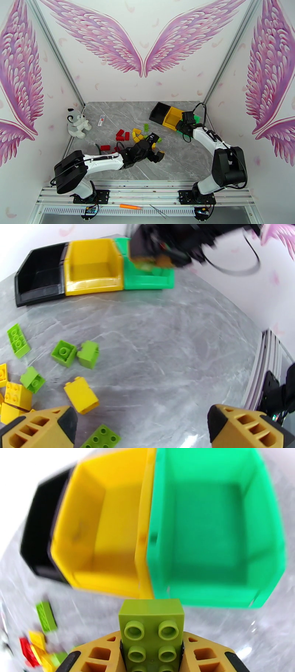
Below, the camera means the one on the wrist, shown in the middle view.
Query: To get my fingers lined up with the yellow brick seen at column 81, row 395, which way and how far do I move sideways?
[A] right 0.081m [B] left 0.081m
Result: [B]
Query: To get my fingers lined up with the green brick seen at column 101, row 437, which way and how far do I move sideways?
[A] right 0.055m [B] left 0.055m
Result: [B]
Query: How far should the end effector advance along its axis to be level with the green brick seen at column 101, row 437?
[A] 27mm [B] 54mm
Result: [A]
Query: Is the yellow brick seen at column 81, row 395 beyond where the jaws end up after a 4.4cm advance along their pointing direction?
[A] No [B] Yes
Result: [B]
